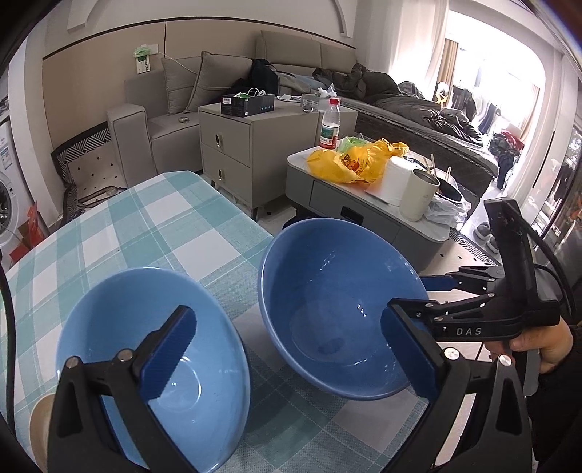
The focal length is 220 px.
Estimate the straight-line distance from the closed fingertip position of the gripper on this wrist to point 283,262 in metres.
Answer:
0.076

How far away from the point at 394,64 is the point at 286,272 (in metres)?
3.403

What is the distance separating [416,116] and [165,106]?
6.071 ft

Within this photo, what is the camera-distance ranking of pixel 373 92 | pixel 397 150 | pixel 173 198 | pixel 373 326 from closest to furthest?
1. pixel 373 326
2. pixel 173 198
3. pixel 397 150
4. pixel 373 92

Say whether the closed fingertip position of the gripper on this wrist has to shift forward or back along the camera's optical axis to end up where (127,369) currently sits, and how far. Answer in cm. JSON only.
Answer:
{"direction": "back", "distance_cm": 7.6}

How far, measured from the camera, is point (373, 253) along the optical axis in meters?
0.229

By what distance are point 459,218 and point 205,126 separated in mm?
1050

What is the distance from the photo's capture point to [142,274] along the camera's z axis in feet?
0.510

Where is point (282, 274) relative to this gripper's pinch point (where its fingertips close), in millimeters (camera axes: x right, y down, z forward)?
(-6, -4, 77)

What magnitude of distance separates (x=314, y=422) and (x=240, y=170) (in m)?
0.840

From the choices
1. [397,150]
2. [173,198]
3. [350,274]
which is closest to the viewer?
[350,274]

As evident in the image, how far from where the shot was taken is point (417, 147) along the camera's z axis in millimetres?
1206

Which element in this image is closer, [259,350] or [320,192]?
[259,350]

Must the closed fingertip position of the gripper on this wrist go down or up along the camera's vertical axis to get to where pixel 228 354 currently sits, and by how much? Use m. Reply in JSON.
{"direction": "down", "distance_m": 0.045}

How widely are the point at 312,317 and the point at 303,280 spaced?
0.041 metres

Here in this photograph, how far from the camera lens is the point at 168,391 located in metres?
0.158

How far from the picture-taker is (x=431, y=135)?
111.4cm

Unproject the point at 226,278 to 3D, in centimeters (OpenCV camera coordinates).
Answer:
(-8.0, 4.8, 27.4)

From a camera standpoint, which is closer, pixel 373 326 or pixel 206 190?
pixel 373 326

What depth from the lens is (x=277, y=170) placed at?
2.866ft

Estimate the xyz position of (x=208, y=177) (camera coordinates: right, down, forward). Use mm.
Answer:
(-411, -330, 1061)

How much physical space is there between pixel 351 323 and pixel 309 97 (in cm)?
94.7

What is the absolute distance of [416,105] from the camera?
130.8 cm

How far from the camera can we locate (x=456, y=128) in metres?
1.162

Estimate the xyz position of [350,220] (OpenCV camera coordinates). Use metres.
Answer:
(0.192, -0.067, 0.683)

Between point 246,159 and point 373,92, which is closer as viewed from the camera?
point 246,159

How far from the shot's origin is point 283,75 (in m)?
1.295
